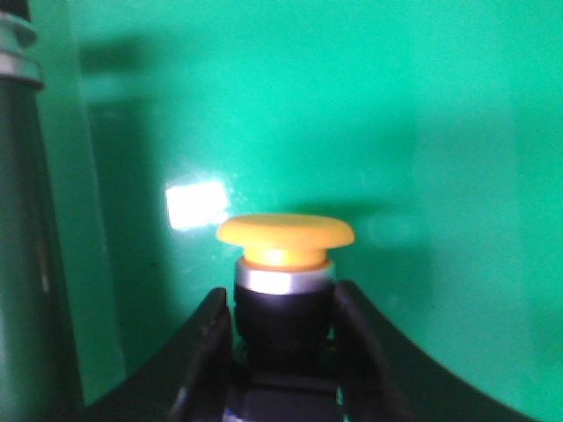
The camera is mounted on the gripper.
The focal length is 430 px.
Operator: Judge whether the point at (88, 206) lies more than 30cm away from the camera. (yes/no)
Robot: no
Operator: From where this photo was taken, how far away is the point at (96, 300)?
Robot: approx. 16.6cm
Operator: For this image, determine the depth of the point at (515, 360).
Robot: approx. 16.9cm
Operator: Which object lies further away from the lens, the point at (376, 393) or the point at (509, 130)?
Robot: the point at (509, 130)
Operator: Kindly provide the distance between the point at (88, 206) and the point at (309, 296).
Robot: approx. 10.1cm
